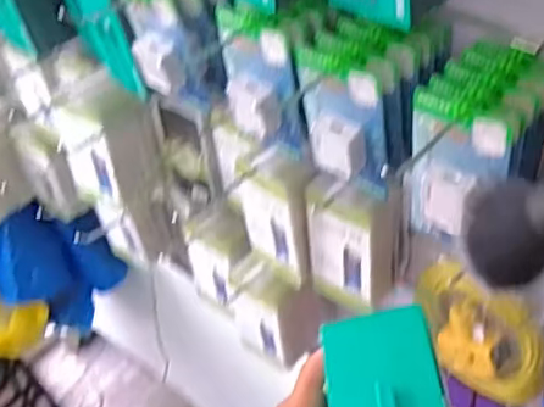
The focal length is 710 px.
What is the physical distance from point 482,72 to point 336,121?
0.13m

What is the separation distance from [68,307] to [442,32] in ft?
4.10

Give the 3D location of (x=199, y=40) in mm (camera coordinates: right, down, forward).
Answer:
(-67, -160, 708)

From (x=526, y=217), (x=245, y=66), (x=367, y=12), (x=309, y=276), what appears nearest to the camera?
(x=526, y=217)

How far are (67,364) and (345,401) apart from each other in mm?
2140

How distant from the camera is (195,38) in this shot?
70.5 centimetres

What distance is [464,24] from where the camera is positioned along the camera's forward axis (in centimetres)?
58.4

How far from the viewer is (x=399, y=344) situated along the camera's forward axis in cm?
29.3

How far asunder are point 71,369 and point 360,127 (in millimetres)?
1908

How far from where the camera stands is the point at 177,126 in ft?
3.26

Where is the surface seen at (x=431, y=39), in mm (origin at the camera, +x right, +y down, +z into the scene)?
(137, -141, 587)

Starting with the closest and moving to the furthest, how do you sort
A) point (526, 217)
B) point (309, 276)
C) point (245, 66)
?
point (526, 217), point (245, 66), point (309, 276)

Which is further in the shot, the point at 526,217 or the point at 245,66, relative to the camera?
the point at 245,66

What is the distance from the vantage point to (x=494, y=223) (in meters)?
0.29

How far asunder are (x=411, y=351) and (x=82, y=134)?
2.423 ft

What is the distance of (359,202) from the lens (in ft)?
2.47

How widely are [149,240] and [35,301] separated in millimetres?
501

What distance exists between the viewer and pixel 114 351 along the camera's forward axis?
2352 mm

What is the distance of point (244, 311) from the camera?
1008 millimetres

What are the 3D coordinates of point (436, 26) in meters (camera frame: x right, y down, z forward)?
(0.141, -0.153, 0.587)

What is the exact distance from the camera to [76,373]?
7.513 ft

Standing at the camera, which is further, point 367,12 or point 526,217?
point 367,12
